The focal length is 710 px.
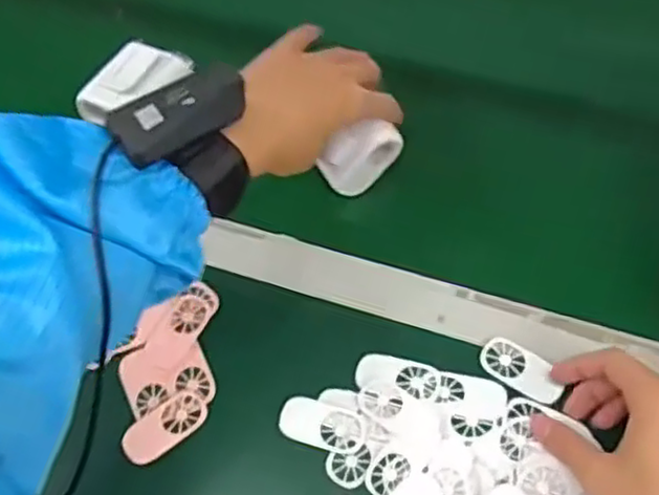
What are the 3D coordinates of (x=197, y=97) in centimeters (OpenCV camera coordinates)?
(-6.8, -7.7, 36.5)

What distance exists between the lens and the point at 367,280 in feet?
1.735

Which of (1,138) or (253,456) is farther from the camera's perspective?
(253,456)

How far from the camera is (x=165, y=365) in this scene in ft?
1.664

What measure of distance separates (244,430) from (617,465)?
0.778 feet

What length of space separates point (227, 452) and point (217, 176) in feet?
0.642

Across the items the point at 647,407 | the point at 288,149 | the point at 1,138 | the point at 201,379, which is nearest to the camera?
the point at 1,138

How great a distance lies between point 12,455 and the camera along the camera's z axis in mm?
329

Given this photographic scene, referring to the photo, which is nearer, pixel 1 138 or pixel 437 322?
pixel 1 138

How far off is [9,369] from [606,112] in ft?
1.779

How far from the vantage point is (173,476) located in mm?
477

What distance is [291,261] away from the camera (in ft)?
1.745

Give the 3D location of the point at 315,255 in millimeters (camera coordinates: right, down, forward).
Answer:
(-10, 6, 541)

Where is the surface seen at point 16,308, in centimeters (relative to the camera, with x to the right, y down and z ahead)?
(-14.0, 2.7, 32.2)

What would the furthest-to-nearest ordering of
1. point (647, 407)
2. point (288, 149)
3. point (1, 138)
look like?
point (288, 149)
point (647, 407)
point (1, 138)

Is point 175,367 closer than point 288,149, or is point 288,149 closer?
point 288,149

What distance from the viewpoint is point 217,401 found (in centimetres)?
49.5

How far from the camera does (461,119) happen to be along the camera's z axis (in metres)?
0.686

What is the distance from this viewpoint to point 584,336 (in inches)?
19.64

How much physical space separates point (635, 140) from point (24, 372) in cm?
53.5

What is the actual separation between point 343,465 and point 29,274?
24.1 cm

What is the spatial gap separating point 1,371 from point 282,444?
211 mm

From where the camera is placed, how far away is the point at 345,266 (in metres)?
0.534
